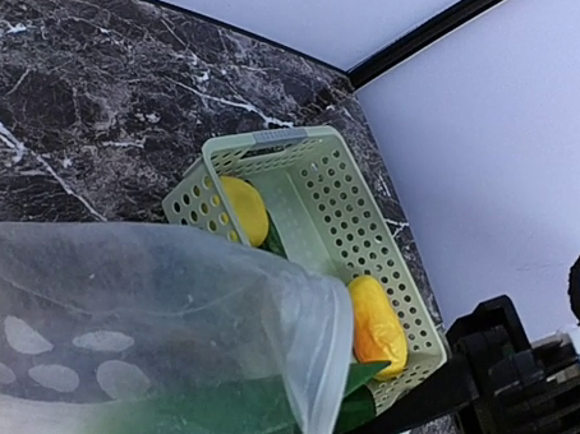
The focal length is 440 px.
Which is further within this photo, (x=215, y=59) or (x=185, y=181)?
(x=215, y=59)

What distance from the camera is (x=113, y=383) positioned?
21.8 cm

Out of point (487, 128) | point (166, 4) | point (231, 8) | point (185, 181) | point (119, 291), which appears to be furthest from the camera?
point (487, 128)

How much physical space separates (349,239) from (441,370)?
332mm

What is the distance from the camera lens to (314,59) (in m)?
0.75

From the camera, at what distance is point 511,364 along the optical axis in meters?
0.15

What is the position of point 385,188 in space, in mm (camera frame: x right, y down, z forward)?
(155, -47, 701)

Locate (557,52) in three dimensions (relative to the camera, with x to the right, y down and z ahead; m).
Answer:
(0.448, -0.281, 0.609)

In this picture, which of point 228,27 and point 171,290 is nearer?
point 171,290

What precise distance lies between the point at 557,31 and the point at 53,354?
31.94 inches

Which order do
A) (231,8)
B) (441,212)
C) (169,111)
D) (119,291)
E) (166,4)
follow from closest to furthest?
1. (119,291)
2. (169,111)
3. (166,4)
4. (231,8)
5. (441,212)

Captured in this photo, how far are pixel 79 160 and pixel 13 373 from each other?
0.590 ft

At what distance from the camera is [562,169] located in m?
0.62

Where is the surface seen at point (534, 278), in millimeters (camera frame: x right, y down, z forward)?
(408, 102, 649)

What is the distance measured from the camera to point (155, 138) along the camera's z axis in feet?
1.28

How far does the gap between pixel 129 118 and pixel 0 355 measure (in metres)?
0.24

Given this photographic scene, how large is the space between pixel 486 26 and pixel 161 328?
29.34 inches

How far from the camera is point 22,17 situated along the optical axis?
1.056ft

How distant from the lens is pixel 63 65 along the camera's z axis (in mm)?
340

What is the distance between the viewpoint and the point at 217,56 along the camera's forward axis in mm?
512

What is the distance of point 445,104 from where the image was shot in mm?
748

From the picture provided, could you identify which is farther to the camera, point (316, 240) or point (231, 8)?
point (231, 8)

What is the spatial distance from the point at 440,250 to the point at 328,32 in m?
0.43
